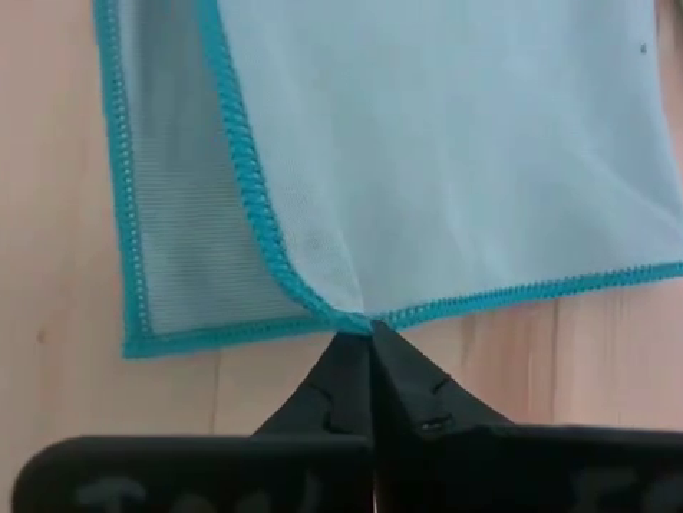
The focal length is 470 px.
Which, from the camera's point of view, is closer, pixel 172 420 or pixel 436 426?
pixel 436 426

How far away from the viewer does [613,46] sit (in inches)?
7.27

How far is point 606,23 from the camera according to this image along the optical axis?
0.185 meters

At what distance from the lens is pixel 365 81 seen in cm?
15.3

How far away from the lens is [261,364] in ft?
0.466

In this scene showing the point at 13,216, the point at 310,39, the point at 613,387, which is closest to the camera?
the point at 13,216

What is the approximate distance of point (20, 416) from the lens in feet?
0.396

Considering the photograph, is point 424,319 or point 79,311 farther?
point 424,319

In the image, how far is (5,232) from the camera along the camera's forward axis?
0.398ft

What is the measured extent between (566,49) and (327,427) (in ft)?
0.582

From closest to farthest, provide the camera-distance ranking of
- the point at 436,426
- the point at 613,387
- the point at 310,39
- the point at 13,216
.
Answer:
the point at 436,426, the point at 13,216, the point at 310,39, the point at 613,387

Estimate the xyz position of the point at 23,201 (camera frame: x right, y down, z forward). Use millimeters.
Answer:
(-88, -15, 123)

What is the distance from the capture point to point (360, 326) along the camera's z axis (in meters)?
0.103

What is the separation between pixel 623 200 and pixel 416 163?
0.276ft

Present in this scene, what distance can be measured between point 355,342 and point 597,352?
132 millimetres

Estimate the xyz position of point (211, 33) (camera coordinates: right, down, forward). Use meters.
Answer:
(-0.038, -0.065, 0.135)

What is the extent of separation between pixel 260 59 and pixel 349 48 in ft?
0.100

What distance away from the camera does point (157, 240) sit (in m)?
0.133

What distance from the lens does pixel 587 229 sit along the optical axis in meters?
0.175

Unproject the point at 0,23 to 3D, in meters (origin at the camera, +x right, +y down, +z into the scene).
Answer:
(-0.095, -0.065, 0.123)

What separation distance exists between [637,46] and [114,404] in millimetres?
225

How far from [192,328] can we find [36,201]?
0.184 feet

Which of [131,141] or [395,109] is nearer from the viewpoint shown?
[131,141]
